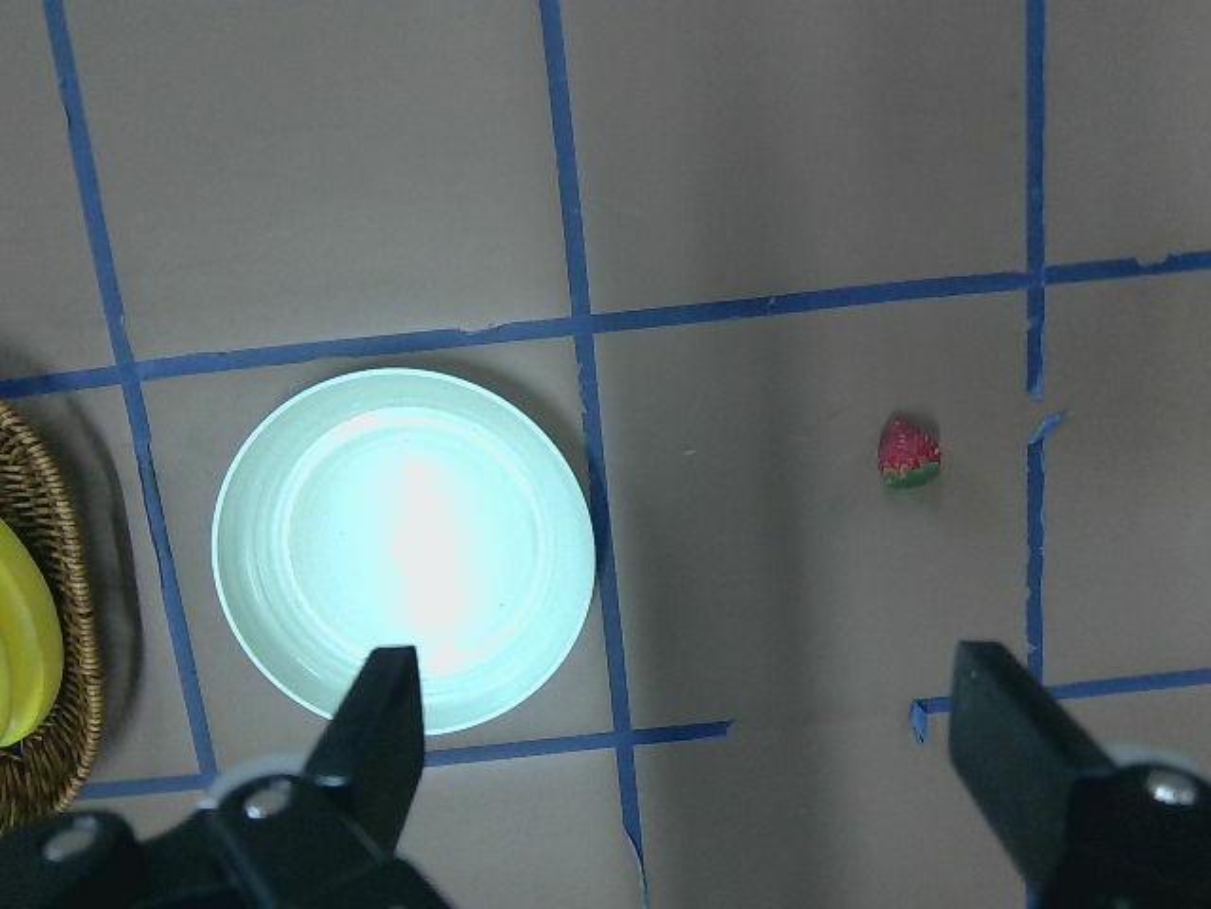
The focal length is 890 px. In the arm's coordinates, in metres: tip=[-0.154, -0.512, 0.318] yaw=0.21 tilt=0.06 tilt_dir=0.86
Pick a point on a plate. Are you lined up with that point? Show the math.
Plate: pixel (398, 506)
Spot straight below the gripper: (629, 422)
Error right in the image ≈ -0.124 m
Error up in the image ≈ -0.042 m
Image right, in the arm's axes = (cos(yaw), sin(yaw)) = (cos(0.21), sin(0.21)) = (0.978, 0.208)
Image up, in the arm's axes = (-sin(yaw), cos(yaw)) = (-0.208, 0.978)
Move = error right * image right + error up * image up = -0.124 * (0.978, 0.208) + (-0.042) * (-0.208, 0.978) = (-0.113, -0.067) m
New position = tip + move = (-0.154, -0.512) + (-0.113, -0.067) = (-0.267, -0.579) m
Distance to move = sqrt((-0.113)^2 + (-0.067)^2) = 0.131 m
Lined up (within 0.02 m)? 0.131 >= 0.02, so no
